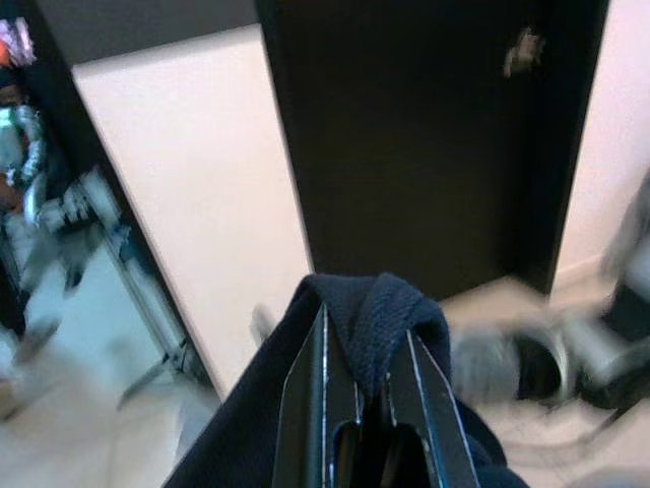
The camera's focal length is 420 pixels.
- Depth of the cloth located at (381, 305) from the viewer?
- about 0.085 m
- Estimate depth: pixel (515, 38).
- about 0.990 m
- How much is the distance from pixel (515, 38) to the cloth located at (381, 305)?
- about 1.135 m
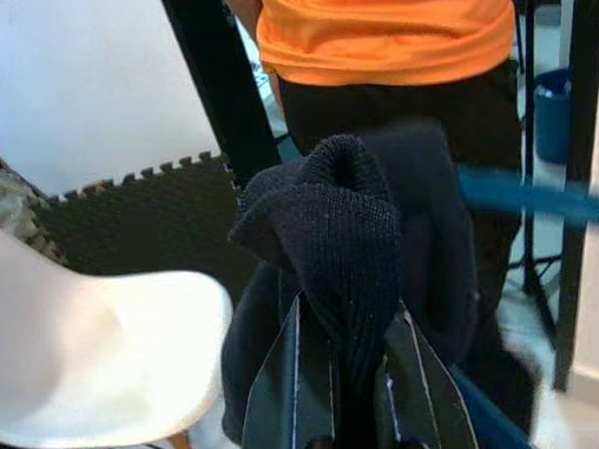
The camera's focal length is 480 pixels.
- Depth of pixel (399, 377) from the viewer?
- about 0.070 m
- Estimate depth: the garment located at (337, 242).
- about 0.074 m
- How much is the distance from pixel (27, 271) to the garment located at (337, 242)?
- about 0.963 m
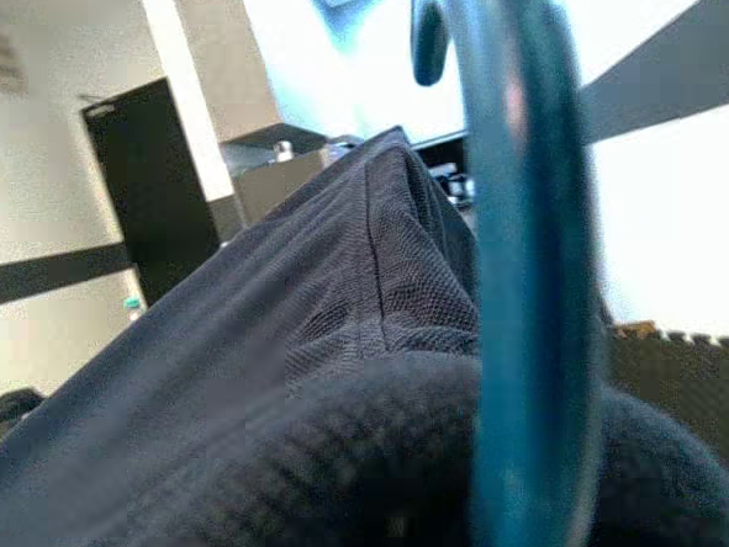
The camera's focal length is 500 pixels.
- Depth of pixel (672, 437) from the viewer?
- about 0.062 m
- Estimate depth: pixel (424, 318).
- about 0.091 m
- How much is the distance from pixel (424, 318) to pixel (447, 295)?
- about 0.008 m
